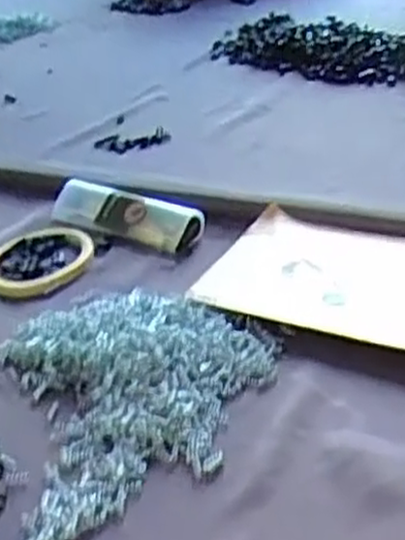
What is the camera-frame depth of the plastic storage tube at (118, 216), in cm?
70.0
